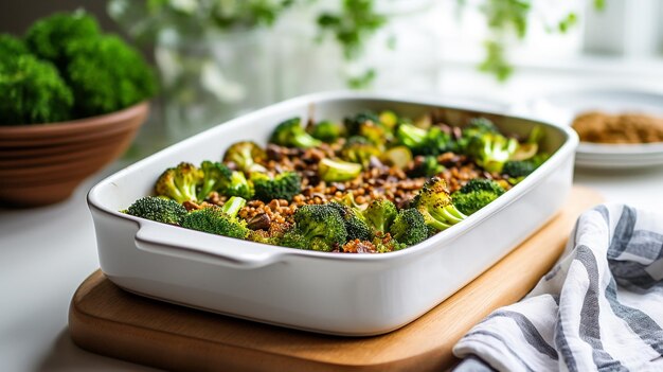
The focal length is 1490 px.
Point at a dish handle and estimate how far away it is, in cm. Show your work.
Pixel: (204, 247)
Edges: (136, 236), (280, 260)
Size in the image = sqrt((280 - 136)**2 + (260 - 236)**2) = 146 px
Real size ~ 9.1 cm
Depth = focal length * real size / size in the image = 1490 * 9.1 / 146 = 92.9 cm
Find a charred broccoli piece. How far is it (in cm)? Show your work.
Pixel: (218, 219)
Edges: (180, 220), (243, 219)
Size in the image = sqrt((243 - 180)**2 + (220 - 219)**2) = 63 px
Real size ~ 4.3 cm
Depth = focal length * real size / size in the image = 1490 * 4.3 / 63 = 101.7 cm
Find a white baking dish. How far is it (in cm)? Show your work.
Pixel: (304, 270)
Edges: (101, 253), (562, 202)
Size in the image = sqrt((562 - 101)**2 + (253 - 202)**2) = 464 px
Real size ~ 30.3 cm
Depth = focal length * real size / size in the image = 1490 * 30.3 / 464 = 97.3 cm
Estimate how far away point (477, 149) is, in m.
1.218
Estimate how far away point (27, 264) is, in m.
1.186
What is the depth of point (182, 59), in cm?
145.2
